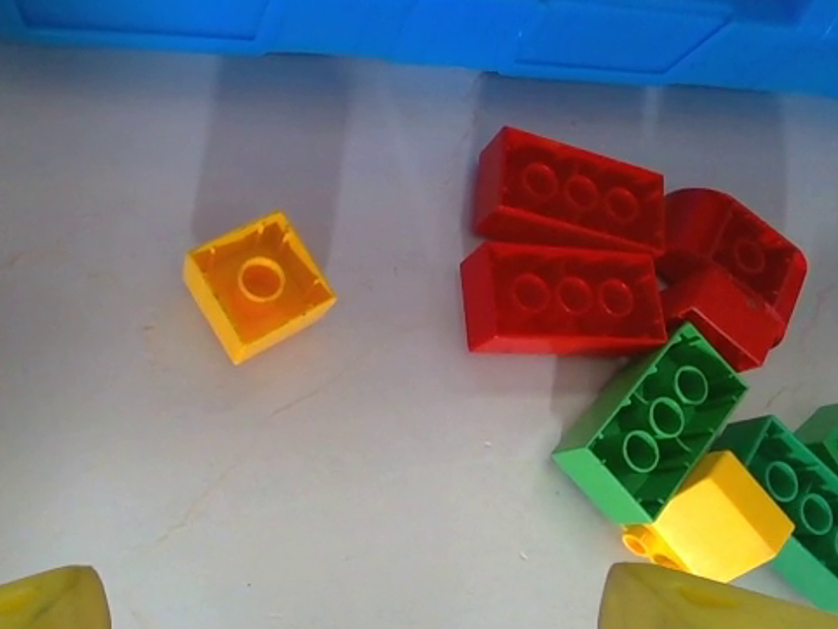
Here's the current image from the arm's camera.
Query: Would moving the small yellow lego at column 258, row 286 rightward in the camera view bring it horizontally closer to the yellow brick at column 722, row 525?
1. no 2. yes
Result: 2
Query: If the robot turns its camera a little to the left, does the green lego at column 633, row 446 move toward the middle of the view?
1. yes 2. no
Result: 2
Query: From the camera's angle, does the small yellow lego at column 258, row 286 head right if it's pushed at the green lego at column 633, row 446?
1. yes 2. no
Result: 1
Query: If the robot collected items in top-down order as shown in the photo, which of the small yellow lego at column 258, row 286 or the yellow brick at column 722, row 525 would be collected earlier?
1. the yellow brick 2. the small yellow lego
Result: 2
